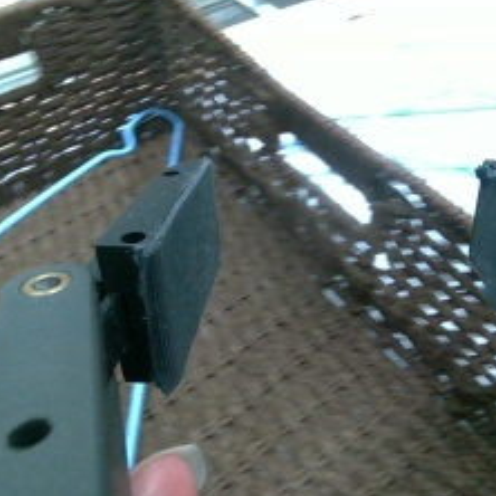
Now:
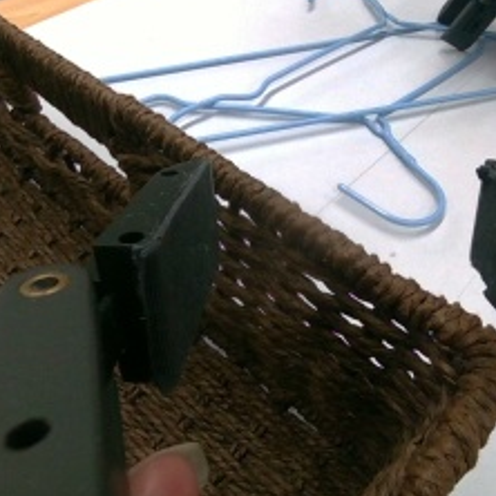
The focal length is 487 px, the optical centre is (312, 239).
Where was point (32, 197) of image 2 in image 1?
[244, 214]
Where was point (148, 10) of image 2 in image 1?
[325, 60]
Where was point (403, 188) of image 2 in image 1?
out of view
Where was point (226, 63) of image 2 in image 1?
[394, 115]
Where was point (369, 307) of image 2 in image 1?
out of view
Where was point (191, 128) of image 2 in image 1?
hidden
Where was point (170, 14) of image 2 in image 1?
[344, 66]
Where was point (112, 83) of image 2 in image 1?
hidden
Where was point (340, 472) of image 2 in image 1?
out of view
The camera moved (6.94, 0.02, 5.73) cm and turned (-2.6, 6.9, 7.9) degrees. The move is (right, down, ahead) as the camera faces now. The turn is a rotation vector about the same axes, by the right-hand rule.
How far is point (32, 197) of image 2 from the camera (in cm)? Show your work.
In image 1: (244, 214)
Lens distortion: small
With the camera's turn undone = (244, 214) rotated by (2.6, -6.9, -7.9) degrees = (178, 205)
Disparity in x = 178 − 32 = 146 px
Pixels from centre = 178 − 312 = -134 px
Depth = (focal length × move right − pixels from centre × move ahead) / disparity = (487 × 6.94 − (-134) × 5.73) / 146 = (3379.78 − (-767.82)) / 146 = 4147.6 / 146 = 28.4 cm
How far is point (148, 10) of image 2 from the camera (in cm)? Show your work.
In image 1: (325, 60)
Lens distortion: small
With the camera's turn undone = (325, 60) rotated by (2.6, -6.9, -7.9) degrees = (239, 37)
Disparity in x = 239 − 148 = 91 px
Pixels from centre = 239 − 312 = -73 px
Depth = (focal length × move right − pixels from centre × move ahead) / disparity = (487 × 6.94 − (-73) × 5.73) / 91 = (3379.78 − (-418.29)) / 91 = 3798.07 / 91 = 41.7 cm
